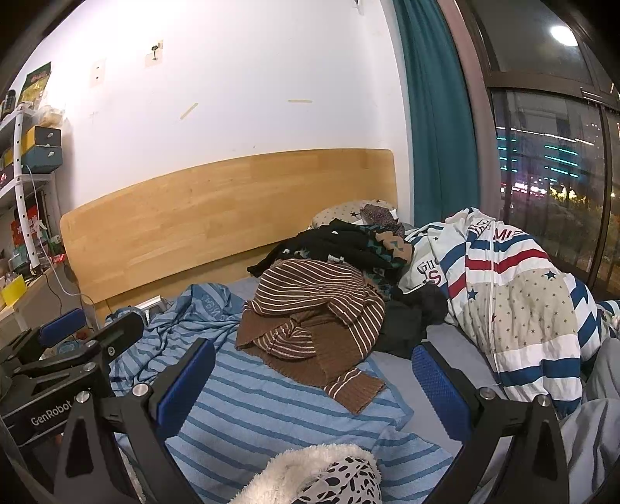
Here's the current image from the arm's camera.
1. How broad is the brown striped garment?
Looks like 31.3 centimeters.
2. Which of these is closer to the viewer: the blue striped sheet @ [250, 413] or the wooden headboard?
the blue striped sheet
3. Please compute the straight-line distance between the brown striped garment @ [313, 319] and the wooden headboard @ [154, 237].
60.7 centimeters
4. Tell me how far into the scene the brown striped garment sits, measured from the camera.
It's 55.3 centimeters away.
